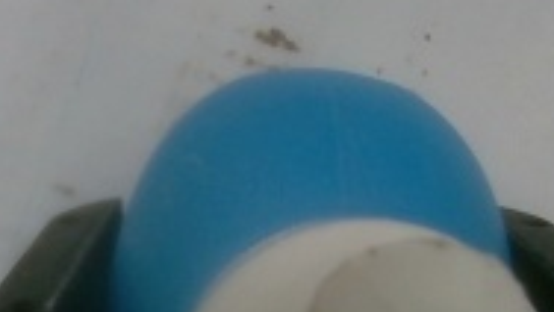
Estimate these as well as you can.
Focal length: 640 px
I'd like the distance from the camera to point (10, 172). I need it in cm.
Estimated at 22.6 cm.
What's the distance to point (86, 57) from the camera position? I need it in cm.
About 23.1 cm.
What distance is there between point (552, 92) and point (13, 204)? I need it in cm.
Best guess: 20.4 cm.
What's the camera's distance to point (481, 39)? I need it in cm.
Roughly 24.7 cm from the viewpoint.
depth from camera for point (145, 139)
I need it in cm.
Estimated at 23.2 cm.
Depth to point (316, 7), please. I need it in cm.
Point (316, 7) sits about 24.1 cm away.
Estimate the camera's range to point (13, 204). I need it in cm.
22.5 cm, roughly.
Camera-to-point (552, 92) range? I need it in cm.
24.9 cm from the camera.
